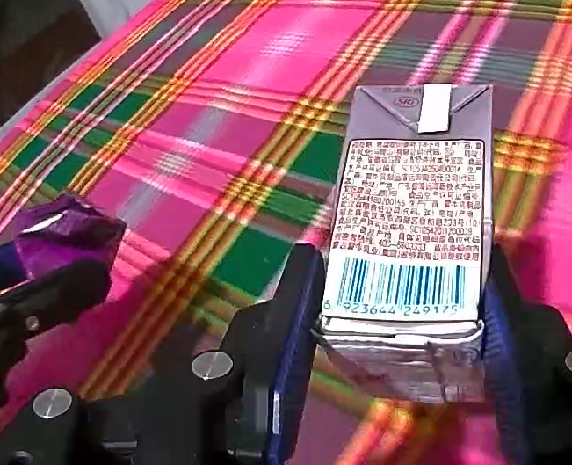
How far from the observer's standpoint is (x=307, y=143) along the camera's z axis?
0.318m

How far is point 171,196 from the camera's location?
0.335m

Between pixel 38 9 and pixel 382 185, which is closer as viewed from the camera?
pixel 382 185

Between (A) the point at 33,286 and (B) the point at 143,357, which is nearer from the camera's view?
(A) the point at 33,286

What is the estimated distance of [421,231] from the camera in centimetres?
11.2

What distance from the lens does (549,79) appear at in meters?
0.272

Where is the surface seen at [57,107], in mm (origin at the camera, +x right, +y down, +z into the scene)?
(-229, -111, 491)

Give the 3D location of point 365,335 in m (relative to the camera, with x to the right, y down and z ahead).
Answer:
(0.015, 0.021, 0.106)

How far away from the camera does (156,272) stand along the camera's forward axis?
0.298 metres

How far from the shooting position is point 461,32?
330mm

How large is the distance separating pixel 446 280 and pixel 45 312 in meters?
0.144

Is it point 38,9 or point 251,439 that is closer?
point 251,439

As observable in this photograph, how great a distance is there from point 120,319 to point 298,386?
8.43 inches

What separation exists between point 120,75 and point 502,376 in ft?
1.551

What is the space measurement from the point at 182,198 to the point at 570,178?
0.221 metres

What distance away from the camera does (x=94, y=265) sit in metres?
0.202

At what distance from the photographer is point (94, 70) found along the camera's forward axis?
512mm
